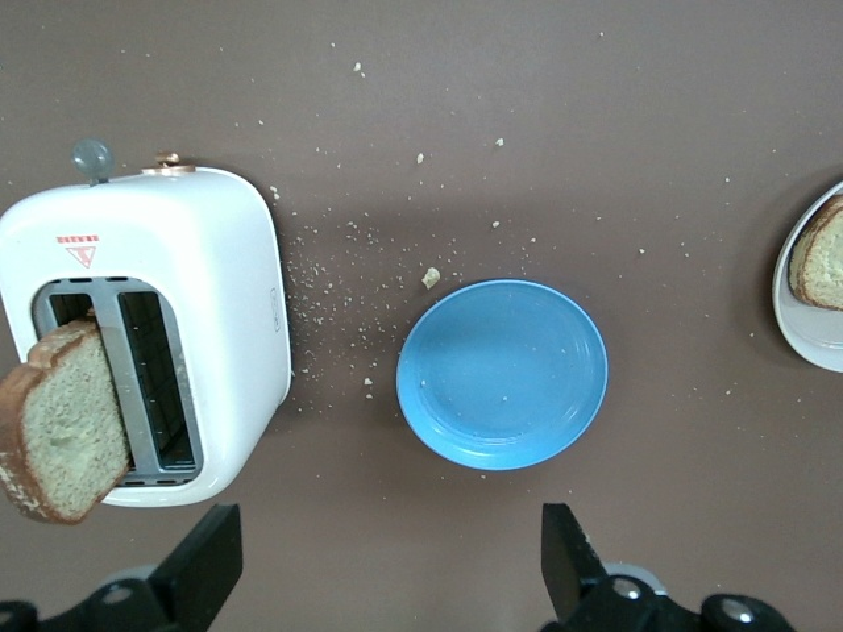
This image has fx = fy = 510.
In the image, the slice is, relative to the blue plate at pixel (505,368), on the left.
The depth of the blue plate at pixel (505,368) relative to the toaster, from the camera's perspective: farther.
The move from the blue plate at pixel (505,368) to the red warning triangle label at pixel (83,253) in camera left/right, up/down and forward/back is 10.8 in to the left, 3.3 in up and 7.8 in back.
In the image, the blue plate at pixel (505,368) is, relative to the toaster, on the right.
toward the slice, the camera-relative depth direction for the blue plate at pixel (505,368): closer
